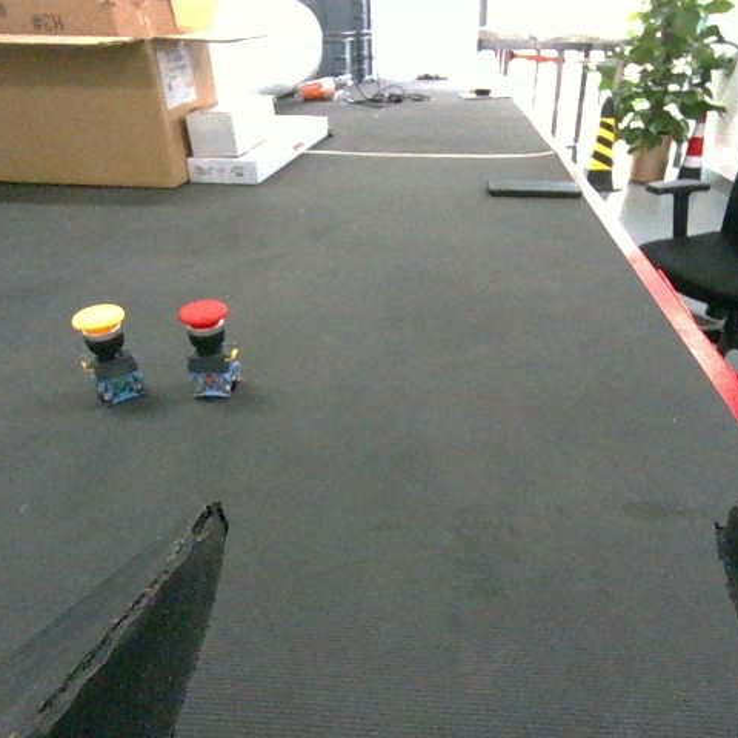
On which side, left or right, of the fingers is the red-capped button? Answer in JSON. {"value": "left"}
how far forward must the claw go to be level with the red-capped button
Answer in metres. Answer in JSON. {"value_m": 0.376}
